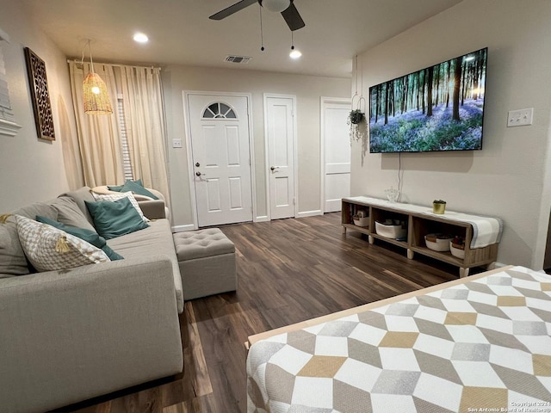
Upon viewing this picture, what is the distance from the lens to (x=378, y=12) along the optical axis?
112 inches

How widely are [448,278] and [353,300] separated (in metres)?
1.02

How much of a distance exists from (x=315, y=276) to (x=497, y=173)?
183cm

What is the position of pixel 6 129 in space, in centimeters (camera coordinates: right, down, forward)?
(-185, -53, 200)

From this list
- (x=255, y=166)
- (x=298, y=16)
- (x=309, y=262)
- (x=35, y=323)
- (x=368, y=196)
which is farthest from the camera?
(x=255, y=166)

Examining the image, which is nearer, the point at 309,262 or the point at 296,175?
the point at 309,262

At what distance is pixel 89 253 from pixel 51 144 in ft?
7.71

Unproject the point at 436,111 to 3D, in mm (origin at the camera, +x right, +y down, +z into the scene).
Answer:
(1585, -934, 2859)

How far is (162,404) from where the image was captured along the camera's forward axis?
4.36ft

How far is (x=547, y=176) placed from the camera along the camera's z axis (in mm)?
2254

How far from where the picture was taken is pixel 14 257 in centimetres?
124

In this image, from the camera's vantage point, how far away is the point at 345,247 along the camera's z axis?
11.6 ft

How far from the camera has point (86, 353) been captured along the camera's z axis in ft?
4.10

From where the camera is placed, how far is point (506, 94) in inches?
95.7

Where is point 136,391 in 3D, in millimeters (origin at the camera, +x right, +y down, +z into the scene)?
(-675, 897, 1415)

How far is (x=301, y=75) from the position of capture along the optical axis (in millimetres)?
4977

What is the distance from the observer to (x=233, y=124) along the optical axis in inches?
186

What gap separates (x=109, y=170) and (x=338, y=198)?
3886 millimetres

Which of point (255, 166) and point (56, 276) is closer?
point (56, 276)

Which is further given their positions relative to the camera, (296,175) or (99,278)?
(296,175)

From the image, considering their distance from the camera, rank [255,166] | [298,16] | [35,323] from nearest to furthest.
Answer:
[35,323], [298,16], [255,166]

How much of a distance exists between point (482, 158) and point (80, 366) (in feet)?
10.7

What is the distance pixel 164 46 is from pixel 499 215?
4.00 m
